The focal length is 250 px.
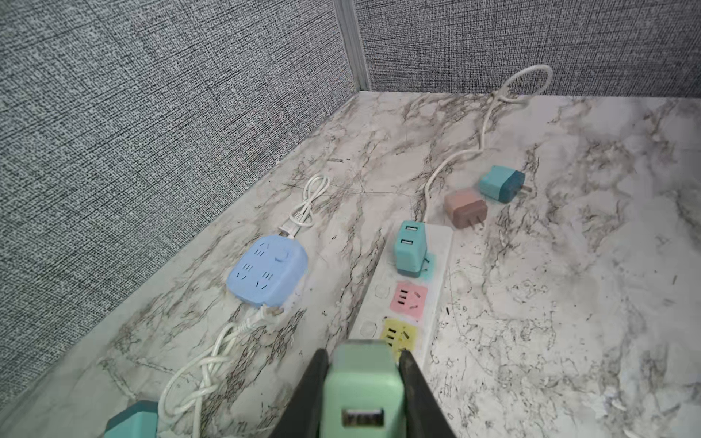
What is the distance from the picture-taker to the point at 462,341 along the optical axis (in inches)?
9.70

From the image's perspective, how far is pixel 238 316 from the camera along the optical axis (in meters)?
0.329

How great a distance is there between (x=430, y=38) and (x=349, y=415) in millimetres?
712

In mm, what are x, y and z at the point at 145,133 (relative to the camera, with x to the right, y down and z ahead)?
(-360, -143, 413)

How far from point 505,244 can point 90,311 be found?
25.13 inches

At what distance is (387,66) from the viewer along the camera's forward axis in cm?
68.7

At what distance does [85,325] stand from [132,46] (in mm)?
413

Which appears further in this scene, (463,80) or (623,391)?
(463,80)

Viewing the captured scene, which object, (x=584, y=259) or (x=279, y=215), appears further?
(x=279, y=215)

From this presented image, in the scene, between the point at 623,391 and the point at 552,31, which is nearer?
the point at 623,391

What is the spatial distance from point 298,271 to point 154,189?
1.071 ft

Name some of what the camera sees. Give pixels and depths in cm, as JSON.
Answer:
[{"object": "yellow socket", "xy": [401, 334], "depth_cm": 23.3}, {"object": "mint plug", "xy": [361, 394], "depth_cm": 7.0}, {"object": "power strip", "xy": [440, 265], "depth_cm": 27.1}]

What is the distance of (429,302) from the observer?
24.7 cm

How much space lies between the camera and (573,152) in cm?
36.4

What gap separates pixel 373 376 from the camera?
7.1 cm

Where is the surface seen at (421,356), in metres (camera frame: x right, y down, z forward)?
(0.057, 0.113, 0.222)

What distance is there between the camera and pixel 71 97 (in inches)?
13.46

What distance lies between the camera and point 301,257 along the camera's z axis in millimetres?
342
